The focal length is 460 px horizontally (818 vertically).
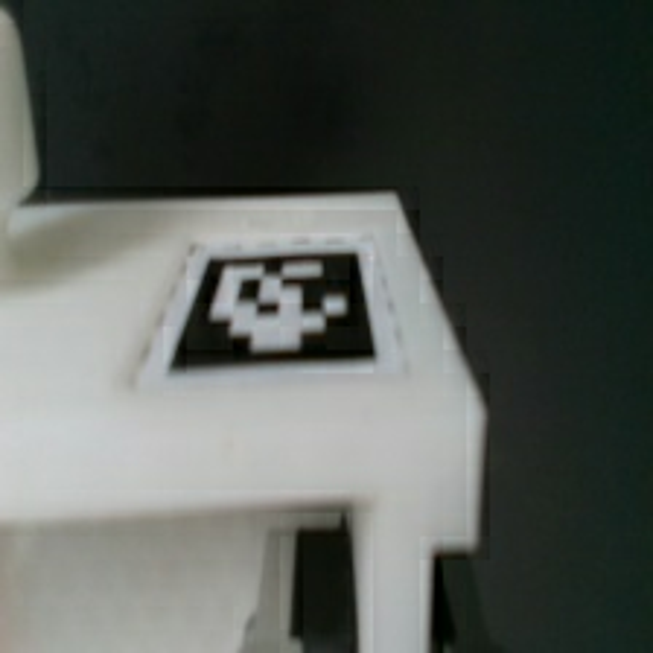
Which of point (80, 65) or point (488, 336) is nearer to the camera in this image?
point (80, 65)

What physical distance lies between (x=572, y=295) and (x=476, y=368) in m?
0.030

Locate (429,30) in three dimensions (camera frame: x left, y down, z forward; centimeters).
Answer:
(-2.5, -4.2, 11.8)

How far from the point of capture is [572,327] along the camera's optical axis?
5.50 inches

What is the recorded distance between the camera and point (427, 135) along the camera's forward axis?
0.125 meters

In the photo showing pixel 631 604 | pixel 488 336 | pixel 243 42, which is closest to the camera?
pixel 243 42

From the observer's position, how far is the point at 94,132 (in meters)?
0.121

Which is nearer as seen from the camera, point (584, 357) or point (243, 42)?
point (243, 42)

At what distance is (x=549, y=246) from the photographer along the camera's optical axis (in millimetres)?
133

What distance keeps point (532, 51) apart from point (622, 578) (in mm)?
112

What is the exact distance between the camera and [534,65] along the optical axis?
0.122 meters

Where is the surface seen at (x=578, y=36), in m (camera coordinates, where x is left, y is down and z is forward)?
(-0.064, -0.042, 0.120)

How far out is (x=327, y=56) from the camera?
0.119 metres

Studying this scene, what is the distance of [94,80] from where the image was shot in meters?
0.118

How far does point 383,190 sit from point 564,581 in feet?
0.341

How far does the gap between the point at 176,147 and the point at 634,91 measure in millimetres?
123

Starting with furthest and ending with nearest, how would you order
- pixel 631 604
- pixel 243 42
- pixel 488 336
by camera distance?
pixel 631 604
pixel 488 336
pixel 243 42

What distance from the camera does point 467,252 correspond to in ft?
0.435

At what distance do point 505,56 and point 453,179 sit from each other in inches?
0.85

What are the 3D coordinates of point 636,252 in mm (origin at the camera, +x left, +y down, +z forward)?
(-89, -11, 135)

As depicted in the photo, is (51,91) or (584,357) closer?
(51,91)

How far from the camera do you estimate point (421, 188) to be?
12.8cm

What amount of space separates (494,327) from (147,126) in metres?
0.103
